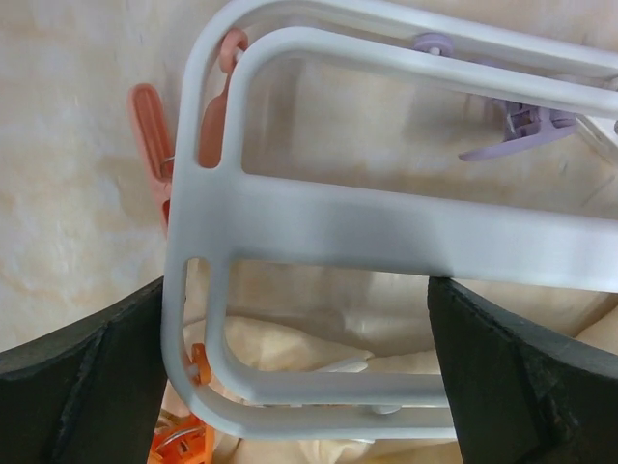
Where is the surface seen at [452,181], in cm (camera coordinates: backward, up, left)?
(-17.2, 2.1, -5.9)

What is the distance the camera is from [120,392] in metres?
0.099

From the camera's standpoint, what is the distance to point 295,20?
14.6 cm

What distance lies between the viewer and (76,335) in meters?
0.091

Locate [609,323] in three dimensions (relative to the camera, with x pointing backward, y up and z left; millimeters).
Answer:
(-193, -42, -139)

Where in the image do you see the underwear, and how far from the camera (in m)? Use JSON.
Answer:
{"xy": [304, 351], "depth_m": 0.174}

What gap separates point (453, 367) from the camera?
12.3 cm

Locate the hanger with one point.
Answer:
(373, 233)

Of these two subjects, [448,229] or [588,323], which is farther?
[588,323]

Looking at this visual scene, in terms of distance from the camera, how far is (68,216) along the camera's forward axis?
0.157 metres

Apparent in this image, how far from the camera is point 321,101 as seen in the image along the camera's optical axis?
0.517 feet

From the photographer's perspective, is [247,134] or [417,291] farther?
[417,291]

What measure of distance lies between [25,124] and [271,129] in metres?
0.088

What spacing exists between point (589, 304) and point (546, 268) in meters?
0.083

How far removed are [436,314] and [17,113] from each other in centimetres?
16.2

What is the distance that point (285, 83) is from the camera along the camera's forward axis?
155 millimetres

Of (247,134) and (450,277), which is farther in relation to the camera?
(247,134)

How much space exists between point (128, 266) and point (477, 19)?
0.165 meters

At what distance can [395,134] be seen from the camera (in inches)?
6.46
